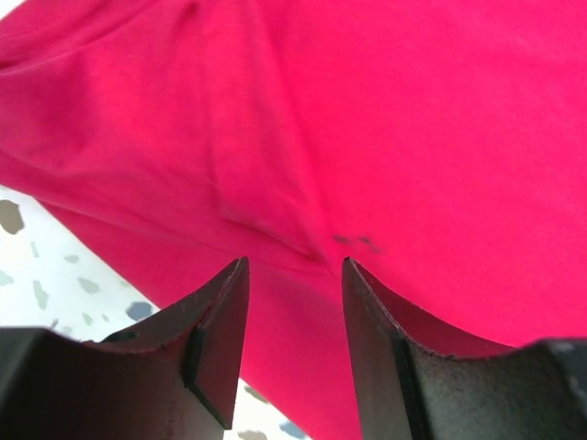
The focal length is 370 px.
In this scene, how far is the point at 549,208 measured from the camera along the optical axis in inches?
8.34

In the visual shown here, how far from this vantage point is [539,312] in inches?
8.55

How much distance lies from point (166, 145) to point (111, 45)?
62 millimetres

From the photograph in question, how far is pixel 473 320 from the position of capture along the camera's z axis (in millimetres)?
219

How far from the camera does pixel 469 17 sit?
205 mm

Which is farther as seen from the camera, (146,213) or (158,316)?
(146,213)

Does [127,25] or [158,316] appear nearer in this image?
[158,316]

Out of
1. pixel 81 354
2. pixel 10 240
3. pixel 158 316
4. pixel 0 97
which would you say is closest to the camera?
pixel 81 354

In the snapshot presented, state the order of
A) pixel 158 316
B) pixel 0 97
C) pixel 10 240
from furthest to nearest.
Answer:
pixel 10 240, pixel 0 97, pixel 158 316

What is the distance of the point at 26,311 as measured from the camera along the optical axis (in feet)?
0.75

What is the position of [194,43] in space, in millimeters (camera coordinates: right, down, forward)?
(-54, -97, 205)

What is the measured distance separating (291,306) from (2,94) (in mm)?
197

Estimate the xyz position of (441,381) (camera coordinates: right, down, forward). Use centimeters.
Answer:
(2.0, 2.1, 4.9)

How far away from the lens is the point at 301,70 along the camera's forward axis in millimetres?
210

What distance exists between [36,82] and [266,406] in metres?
0.23

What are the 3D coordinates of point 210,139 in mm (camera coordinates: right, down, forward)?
(-46, -45, 209)

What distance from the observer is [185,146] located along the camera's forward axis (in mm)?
211

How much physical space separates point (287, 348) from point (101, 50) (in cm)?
19.9

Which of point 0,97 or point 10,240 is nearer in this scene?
point 0,97

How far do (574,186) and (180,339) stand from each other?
23.3cm

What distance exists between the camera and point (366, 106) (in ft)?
0.69

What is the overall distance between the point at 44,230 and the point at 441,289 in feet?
0.79

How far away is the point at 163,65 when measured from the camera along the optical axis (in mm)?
207
